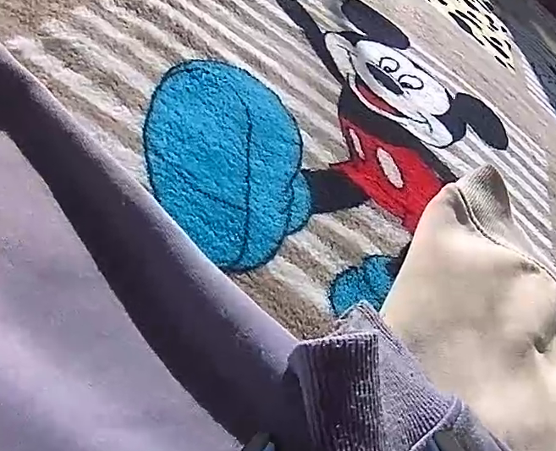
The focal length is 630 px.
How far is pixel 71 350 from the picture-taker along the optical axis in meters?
0.162

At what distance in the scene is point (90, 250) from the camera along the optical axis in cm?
18.5

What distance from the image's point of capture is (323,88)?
349mm

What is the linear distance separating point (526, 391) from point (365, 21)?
314 millimetres

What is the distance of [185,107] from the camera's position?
0.261 metres

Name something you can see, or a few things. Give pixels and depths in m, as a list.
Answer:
- Mickey blanket (184, 9): 0.316 m

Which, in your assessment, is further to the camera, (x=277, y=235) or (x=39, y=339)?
(x=277, y=235)

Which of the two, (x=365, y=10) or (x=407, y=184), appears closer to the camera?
(x=407, y=184)

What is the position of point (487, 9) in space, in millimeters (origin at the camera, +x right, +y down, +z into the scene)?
(280, -306, 807)

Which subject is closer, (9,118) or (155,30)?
(9,118)

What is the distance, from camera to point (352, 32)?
1.428 ft

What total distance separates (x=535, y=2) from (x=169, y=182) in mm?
1209

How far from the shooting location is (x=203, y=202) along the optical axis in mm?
228

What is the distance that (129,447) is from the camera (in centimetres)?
15.2

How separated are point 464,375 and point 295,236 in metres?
0.086

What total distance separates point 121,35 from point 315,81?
0.393 feet

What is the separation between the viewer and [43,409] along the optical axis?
0.471 ft

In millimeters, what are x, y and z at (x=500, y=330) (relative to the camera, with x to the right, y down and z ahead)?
(99, 46, 266)
